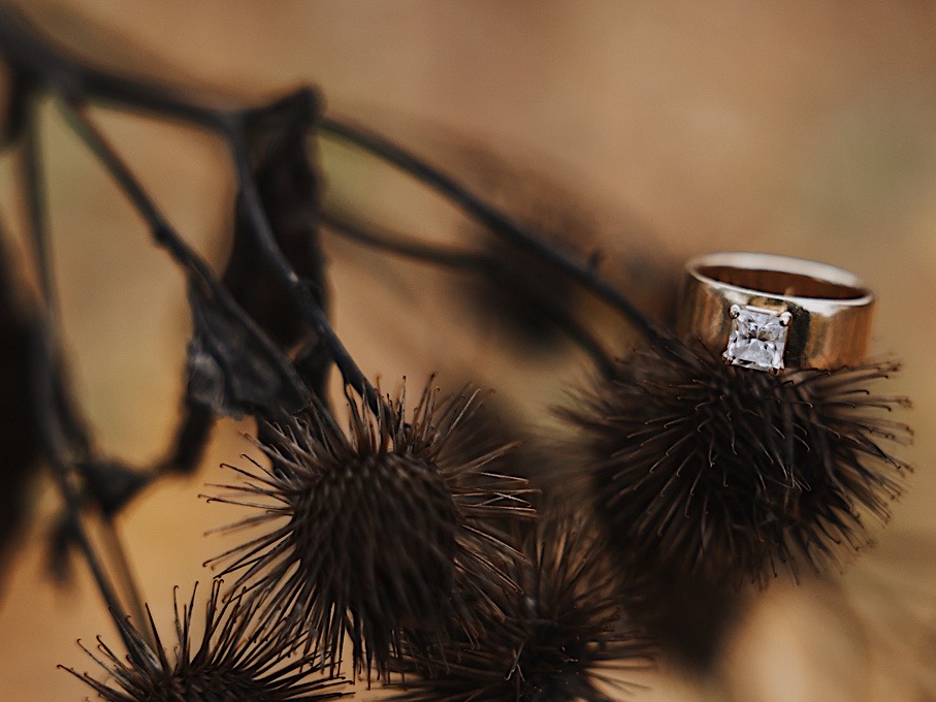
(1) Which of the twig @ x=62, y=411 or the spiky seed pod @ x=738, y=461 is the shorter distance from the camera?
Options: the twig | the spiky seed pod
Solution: the spiky seed pod
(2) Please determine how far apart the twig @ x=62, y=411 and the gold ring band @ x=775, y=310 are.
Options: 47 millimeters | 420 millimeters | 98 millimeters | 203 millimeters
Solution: 98 millimeters
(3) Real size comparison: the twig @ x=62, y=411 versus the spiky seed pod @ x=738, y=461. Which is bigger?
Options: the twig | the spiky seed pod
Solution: the twig
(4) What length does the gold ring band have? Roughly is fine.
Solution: 19 millimeters
